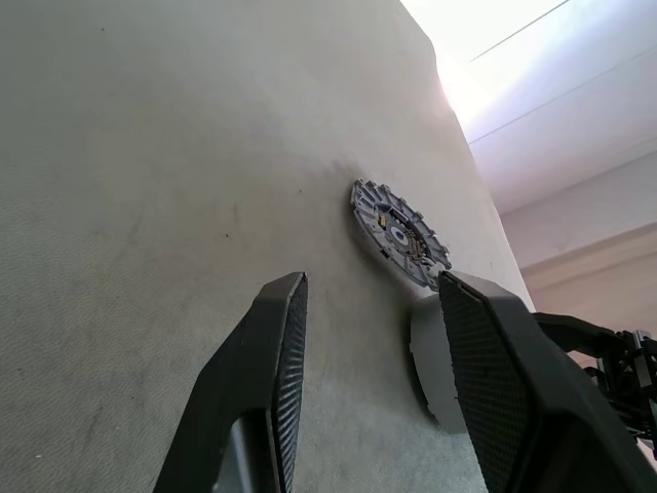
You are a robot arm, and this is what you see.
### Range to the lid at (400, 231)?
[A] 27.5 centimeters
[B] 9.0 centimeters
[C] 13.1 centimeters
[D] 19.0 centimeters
[A]

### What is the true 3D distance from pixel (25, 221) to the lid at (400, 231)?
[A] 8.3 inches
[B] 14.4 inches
[A]

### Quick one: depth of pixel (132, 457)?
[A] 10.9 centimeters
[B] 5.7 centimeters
[A]

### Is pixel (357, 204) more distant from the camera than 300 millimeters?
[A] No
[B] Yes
[A]

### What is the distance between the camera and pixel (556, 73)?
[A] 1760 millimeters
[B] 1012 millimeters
[B]

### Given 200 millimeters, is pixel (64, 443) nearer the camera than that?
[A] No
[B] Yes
[B]

